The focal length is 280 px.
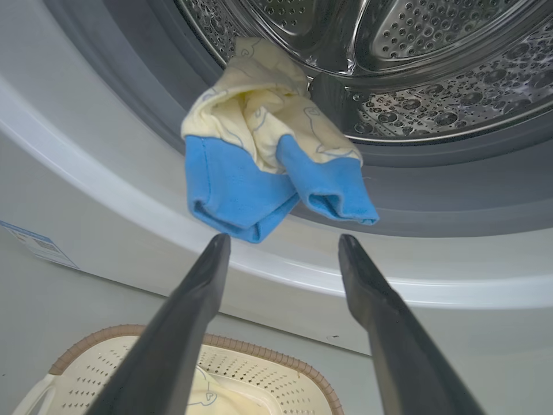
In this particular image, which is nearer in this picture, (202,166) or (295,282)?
(202,166)

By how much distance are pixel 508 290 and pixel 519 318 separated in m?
0.036

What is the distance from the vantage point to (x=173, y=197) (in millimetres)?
222

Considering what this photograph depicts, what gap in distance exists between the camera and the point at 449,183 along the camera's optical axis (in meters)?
0.179

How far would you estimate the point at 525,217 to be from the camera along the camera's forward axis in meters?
0.155

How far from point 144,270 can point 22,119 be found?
0.202 meters

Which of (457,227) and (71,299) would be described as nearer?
(457,227)

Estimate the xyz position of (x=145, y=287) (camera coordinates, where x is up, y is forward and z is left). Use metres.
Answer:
(-0.109, 0.384, 0.177)

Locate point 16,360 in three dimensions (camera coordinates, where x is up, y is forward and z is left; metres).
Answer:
(-0.189, 0.341, 0.322)

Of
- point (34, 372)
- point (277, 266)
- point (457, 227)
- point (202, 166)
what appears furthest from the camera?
point (34, 372)

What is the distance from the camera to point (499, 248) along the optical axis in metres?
0.184

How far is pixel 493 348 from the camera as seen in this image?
0.284 metres

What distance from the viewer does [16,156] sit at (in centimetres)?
18.8

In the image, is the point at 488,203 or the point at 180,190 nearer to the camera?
the point at 488,203

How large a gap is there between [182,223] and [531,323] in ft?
0.985

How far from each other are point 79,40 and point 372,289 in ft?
0.536

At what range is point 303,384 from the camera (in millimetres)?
305

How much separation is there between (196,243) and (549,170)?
0.249 m

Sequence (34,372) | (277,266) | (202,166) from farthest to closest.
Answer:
1. (34,372)
2. (277,266)
3. (202,166)

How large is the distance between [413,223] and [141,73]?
181 millimetres

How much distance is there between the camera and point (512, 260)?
0.618 ft

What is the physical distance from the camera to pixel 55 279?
1.308 feet

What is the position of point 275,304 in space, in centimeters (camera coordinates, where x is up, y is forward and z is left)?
(-11.0, 32.1, 0.2)
